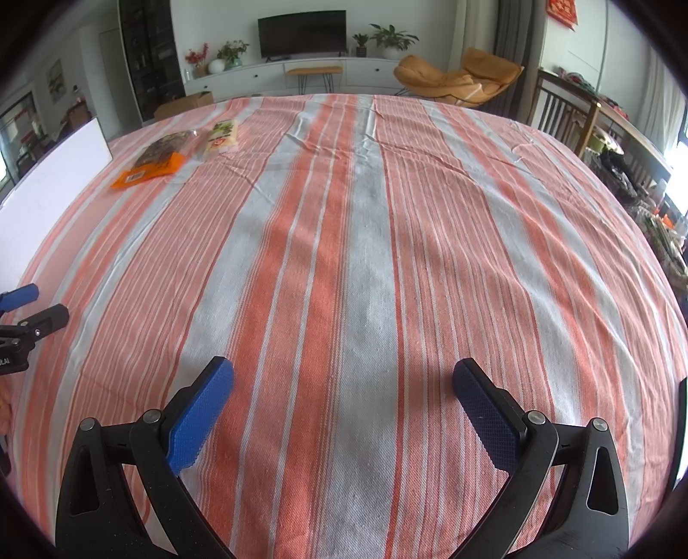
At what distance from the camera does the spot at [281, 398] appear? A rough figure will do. Around 4 inches.
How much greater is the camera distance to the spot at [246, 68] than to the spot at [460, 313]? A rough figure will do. Estimated 67 inches.
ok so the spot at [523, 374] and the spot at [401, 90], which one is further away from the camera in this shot The spot at [401, 90], I'd say.
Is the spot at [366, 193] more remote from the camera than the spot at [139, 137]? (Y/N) N.
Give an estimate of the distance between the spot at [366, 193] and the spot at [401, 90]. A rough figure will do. I'd say 100 inches.
